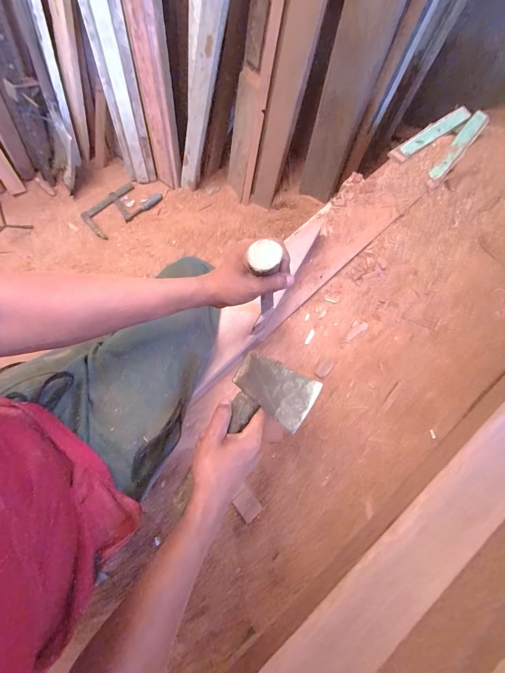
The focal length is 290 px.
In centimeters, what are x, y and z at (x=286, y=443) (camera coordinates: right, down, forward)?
(7.0, 21.7, 58.6)

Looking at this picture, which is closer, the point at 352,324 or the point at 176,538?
the point at 176,538

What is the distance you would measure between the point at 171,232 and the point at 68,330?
128.7 cm

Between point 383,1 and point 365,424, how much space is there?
1.012 metres

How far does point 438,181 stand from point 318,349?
552 mm

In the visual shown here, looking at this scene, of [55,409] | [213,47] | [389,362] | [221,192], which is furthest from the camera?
[221,192]

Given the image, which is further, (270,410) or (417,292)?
(417,292)

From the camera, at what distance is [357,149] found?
1.068m

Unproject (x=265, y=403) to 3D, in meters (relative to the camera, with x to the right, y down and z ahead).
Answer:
(0.017, 0.084, 0.361)

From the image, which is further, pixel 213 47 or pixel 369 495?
pixel 213 47

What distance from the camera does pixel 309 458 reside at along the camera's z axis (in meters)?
0.559

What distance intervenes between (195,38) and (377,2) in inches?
22.86

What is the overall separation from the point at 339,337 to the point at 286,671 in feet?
1.871

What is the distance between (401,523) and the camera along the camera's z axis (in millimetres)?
460

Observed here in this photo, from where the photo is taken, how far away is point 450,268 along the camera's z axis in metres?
0.712

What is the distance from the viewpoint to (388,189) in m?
0.747

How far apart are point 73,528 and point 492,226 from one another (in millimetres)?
1024

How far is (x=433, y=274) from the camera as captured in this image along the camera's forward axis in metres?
0.712

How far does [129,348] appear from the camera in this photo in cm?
44.7

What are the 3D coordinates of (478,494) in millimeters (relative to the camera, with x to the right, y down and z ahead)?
(353, 247, 454)

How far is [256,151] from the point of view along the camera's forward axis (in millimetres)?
1256

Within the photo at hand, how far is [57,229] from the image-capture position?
1574 mm

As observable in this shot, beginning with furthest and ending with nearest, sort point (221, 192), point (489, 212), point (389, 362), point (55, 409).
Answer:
point (221, 192), point (489, 212), point (389, 362), point (55, 409)
